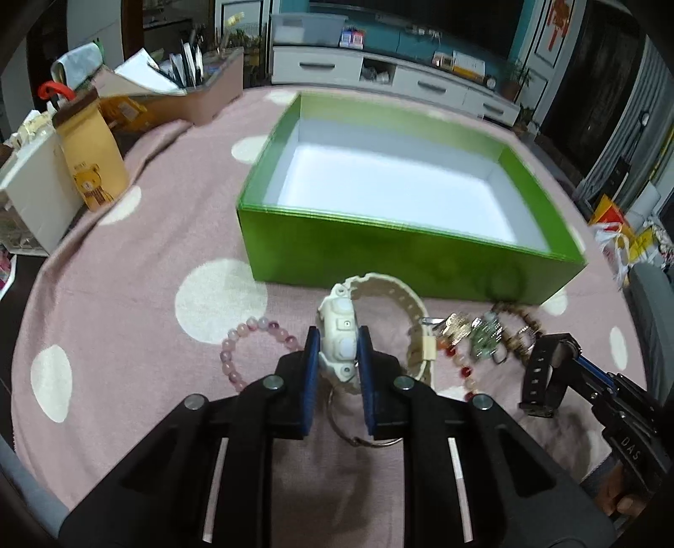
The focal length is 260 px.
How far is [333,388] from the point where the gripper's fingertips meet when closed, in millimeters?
44

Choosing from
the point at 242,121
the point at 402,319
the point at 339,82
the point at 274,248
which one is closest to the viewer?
the point at 274,248

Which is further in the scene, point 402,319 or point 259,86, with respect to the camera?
point 259,86

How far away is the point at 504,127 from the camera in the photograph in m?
1.760

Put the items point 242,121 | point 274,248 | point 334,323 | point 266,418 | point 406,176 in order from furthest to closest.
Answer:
point 242,121
point 406,176
point 274,248
point 334,323
point 266,418

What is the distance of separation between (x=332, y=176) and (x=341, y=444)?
24.3 cm

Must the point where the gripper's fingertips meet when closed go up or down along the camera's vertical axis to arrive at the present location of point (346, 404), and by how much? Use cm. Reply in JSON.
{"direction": "down", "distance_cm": 4.9}

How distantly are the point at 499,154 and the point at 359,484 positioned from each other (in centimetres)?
38.5

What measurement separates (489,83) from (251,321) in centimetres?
244.8

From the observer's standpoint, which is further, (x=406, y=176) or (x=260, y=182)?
(x=406, y=176)

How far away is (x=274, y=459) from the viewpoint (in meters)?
0.118

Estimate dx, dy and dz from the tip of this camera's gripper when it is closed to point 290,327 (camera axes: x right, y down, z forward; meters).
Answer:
(-0.031, 0.005, 0.037)

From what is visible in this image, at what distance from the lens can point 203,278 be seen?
0.586 feet

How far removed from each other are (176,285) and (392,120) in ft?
0.916

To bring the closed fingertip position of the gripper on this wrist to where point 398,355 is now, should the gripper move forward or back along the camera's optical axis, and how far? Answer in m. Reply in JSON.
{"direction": "forward", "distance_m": 0.035}

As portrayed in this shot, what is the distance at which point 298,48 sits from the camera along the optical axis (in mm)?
1204

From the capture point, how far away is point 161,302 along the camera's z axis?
16.1 centimetres

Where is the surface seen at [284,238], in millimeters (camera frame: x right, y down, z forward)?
(-29, -16, 143)

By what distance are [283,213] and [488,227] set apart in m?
0.236

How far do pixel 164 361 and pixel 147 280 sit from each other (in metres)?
0.072

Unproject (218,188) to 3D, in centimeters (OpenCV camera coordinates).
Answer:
(-12.1, -8.1, 23.7)

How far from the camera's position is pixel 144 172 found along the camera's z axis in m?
0.243

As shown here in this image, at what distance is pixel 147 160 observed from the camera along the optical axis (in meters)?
0.247

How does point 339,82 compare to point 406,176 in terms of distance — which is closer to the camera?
point 406,176

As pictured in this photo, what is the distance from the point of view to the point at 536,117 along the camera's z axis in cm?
174.2

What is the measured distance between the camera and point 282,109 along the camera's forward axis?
0.369 meters

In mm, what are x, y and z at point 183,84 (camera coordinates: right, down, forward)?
(-232, -275, 264)
